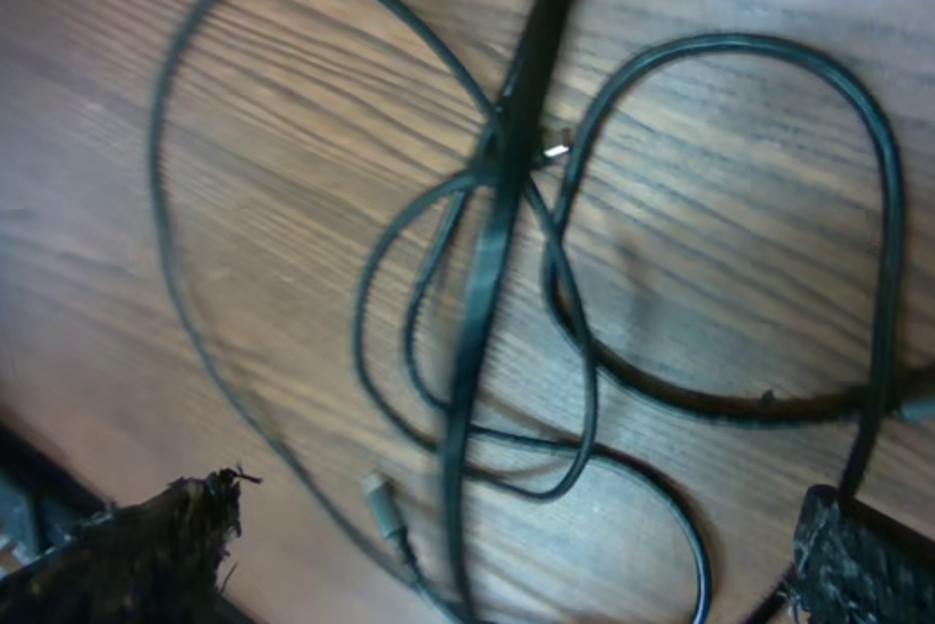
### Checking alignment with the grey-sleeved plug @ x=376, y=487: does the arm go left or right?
Confirmed: left.

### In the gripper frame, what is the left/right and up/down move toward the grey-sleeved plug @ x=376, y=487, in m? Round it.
Move 0.07 m left and 0.12 m down.

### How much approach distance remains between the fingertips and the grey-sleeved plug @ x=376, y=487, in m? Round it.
Approx. 0.13 m.

